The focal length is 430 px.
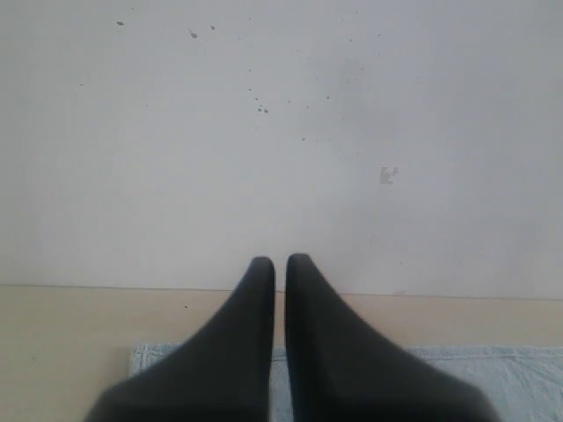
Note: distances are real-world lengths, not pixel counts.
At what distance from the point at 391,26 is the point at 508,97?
221mm

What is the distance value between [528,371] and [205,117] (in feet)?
1.97

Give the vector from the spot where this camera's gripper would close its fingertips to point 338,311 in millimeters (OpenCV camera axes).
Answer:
(10, -8, -34)

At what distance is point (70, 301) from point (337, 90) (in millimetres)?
522

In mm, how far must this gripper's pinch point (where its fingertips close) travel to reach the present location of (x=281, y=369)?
526

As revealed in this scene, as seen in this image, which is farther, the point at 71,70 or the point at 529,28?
the point at 529,28

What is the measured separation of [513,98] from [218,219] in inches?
19.46

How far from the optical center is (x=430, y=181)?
0.71 meters

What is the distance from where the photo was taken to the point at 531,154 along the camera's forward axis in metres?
0.71

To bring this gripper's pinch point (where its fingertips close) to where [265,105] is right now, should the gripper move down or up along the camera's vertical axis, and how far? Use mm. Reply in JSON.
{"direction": "up", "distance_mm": 157}

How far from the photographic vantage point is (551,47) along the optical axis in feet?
2.12

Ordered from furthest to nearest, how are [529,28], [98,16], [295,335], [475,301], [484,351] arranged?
[475,301]
[484,351]
[529,28]
[98,16]
[295,335]

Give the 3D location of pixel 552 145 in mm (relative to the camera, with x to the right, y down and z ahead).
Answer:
(443, -75, 713)

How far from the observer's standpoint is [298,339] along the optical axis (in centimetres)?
9.0

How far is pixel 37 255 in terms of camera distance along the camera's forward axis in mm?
684

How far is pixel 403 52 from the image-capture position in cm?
62.3

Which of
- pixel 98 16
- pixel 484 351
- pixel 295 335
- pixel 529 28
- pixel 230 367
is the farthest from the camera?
pixel 484 351

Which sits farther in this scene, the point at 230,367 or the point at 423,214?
the point at 423,214

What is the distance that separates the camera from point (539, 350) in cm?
69.3

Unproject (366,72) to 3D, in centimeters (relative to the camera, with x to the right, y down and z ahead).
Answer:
(12.5, -17.2, 62.9)

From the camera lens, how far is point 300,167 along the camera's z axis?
0.68 metres

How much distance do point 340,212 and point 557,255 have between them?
430mm

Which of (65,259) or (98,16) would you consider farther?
(65,259)

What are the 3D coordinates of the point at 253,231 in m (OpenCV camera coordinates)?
(-0.043, 0.066, 0.713)

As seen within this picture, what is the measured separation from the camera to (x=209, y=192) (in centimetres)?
67.5

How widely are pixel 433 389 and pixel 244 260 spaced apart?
0.69 m

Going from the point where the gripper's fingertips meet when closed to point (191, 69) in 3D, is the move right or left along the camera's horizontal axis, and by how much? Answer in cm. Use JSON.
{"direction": "left", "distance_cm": 12.3}
